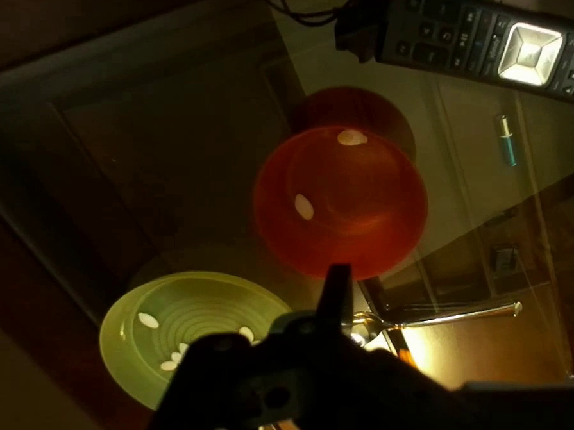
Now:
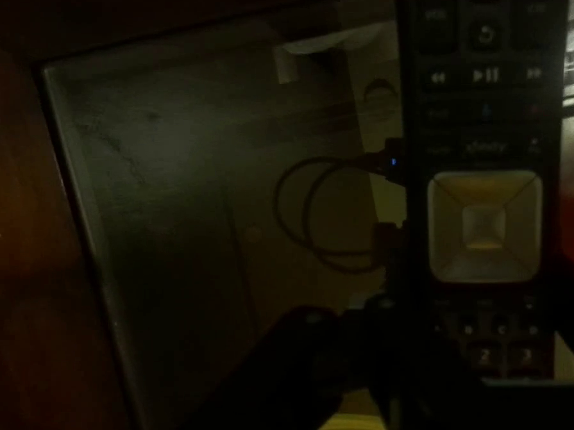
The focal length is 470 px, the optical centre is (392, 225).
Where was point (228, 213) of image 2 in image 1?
[81, 148]
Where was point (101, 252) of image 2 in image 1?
out of view
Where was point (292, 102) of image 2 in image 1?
[95, 67]
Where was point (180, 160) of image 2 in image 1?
[31, 117]
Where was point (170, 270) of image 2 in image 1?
[57, 191]
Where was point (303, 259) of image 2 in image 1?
[145, 171]
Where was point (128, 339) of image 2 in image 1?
[39, 248]
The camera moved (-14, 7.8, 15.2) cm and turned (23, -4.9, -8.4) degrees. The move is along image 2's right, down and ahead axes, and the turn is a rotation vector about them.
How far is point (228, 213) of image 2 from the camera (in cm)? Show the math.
Match in image 1: (81, 148)
Lens distortion: small
Corrected for the turn = (81, 148) rotated by (-23, 4.9, 8.4) degrees = (137, 298)
Disparity in x = 137 - 228 = -91 px
Pixels from centre = 137 - 392 = -255 px
Depth = (focal length * move right - pixels from centre * move ahead) / disparity = (470 * (-14) - (-255) * 15.2) / (-91) = (-6580 - (-3876)) / (-91) = -2704 / (-91) = 29.7 cm
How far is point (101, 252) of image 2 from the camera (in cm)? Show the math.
Match in image 1: out of view, so can't triangulate
Depth ~ 22.3 cm
